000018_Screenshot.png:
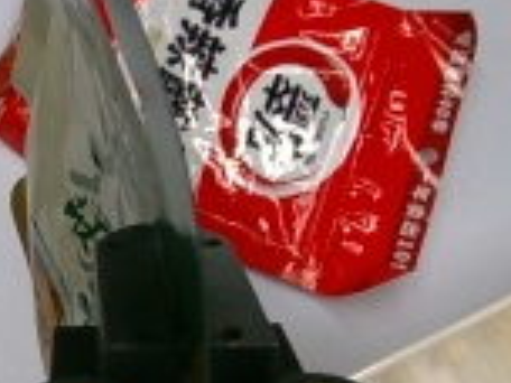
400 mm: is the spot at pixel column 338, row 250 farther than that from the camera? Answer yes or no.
no
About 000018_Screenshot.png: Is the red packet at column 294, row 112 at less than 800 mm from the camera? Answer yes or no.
yes
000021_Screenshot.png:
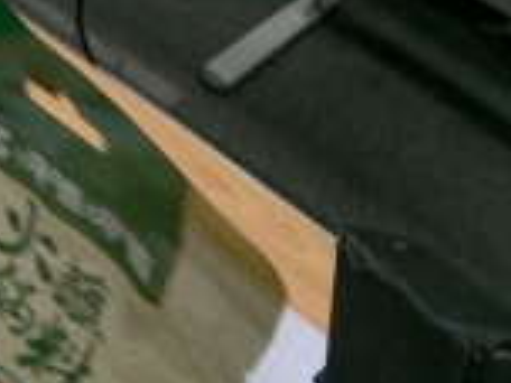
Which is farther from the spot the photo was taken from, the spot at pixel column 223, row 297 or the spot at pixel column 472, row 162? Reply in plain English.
I'd go with the spot at pixel column 472, row 162.
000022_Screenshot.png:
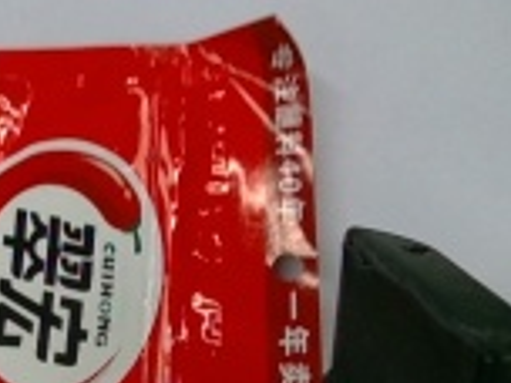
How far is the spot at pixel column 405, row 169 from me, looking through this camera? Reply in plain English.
It's roughly 231 mm from the lens.
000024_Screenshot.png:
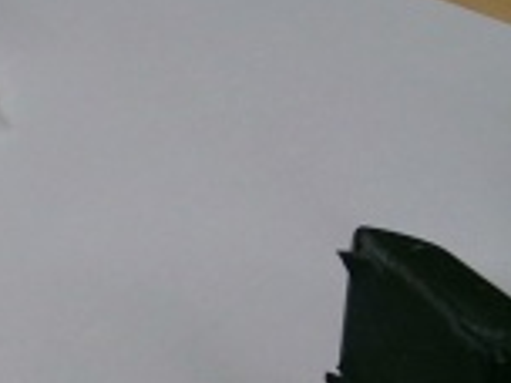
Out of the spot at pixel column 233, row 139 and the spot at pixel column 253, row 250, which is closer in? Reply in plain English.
Pretty sure it's the spot at pixel column 253, row 250.
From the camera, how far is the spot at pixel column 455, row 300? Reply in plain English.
84 mm or so.
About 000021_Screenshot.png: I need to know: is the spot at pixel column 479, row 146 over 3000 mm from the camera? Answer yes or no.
no
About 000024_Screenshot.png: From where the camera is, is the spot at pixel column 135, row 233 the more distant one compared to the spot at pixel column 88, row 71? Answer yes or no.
no
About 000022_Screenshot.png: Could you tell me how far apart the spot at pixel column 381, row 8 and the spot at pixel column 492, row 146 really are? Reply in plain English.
Around 60 mm, point to point.
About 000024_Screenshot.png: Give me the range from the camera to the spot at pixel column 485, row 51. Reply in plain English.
Close to 405 mm.
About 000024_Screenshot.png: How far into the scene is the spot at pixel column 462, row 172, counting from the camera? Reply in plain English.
Around 335 mm.
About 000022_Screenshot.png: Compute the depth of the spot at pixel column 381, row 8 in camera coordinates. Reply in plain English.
The depth is 261 mm.
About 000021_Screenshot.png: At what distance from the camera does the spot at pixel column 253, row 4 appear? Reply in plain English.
1747 mm.
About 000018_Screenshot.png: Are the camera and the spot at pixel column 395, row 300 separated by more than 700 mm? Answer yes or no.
no
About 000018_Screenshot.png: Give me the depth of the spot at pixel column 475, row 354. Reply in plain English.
About 330 mm from the camera.
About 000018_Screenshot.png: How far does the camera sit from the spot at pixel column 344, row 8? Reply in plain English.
About 390 mm from the camera.
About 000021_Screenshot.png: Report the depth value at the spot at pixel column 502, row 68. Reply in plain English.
Roughly 1961 mm from the viewpoint.
